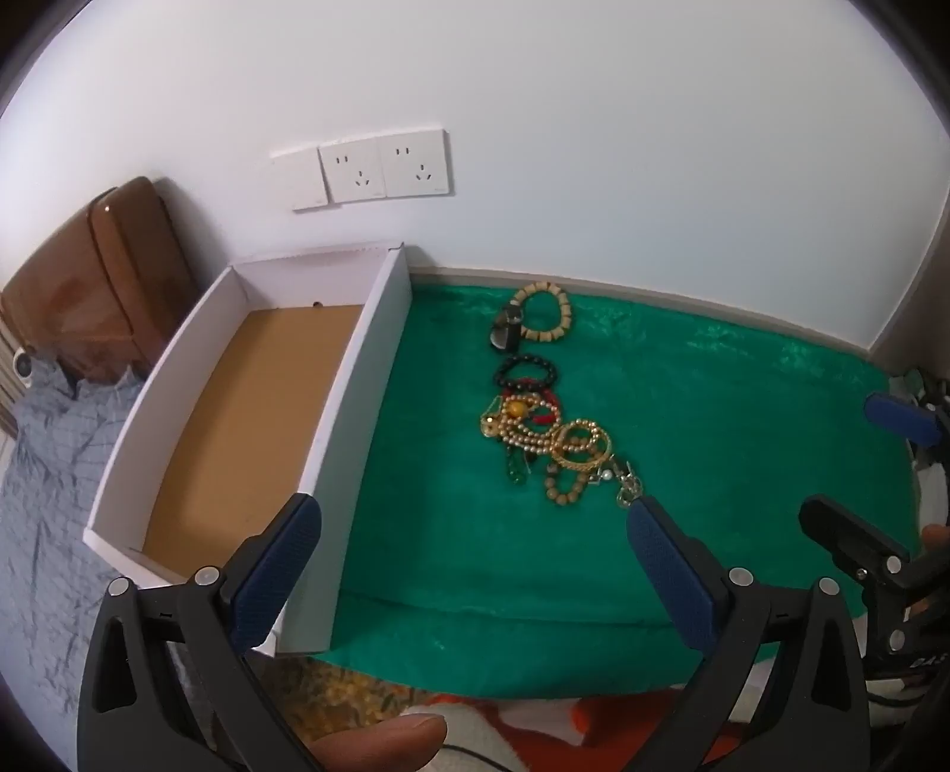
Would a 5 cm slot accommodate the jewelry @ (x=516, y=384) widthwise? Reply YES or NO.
NO
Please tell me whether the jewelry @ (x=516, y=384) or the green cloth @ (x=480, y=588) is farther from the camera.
The jewelry is farther.
